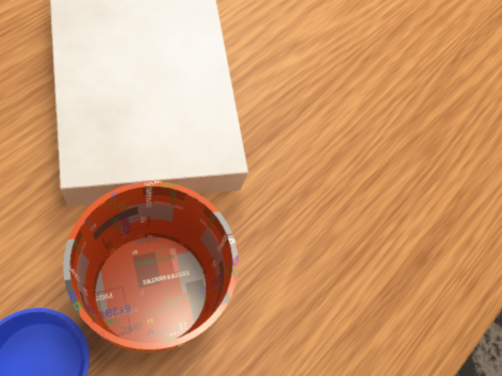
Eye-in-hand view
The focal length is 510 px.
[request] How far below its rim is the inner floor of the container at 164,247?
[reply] 3.7 in
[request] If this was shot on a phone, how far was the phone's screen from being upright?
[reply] 65 deg
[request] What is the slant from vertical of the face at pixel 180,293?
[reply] 90 deg
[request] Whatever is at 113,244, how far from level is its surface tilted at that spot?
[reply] 81 deg
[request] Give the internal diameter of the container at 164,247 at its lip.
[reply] 3.9 in
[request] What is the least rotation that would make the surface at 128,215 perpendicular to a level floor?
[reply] 4 deg
